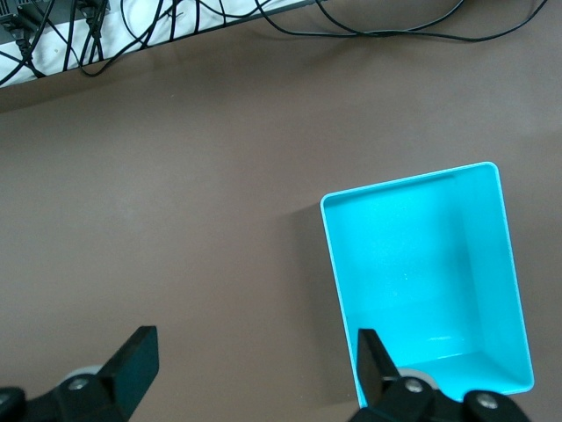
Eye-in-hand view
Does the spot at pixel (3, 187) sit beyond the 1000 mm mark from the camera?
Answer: nope
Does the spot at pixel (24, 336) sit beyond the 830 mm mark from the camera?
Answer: nope
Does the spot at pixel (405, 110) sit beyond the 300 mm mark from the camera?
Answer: yep
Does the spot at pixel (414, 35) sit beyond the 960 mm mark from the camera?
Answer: nope
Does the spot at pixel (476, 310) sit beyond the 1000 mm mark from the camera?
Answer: nope
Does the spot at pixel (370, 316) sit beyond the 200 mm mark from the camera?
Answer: yep
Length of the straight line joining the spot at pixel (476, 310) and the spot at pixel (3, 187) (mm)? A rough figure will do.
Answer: approx. 826 mm
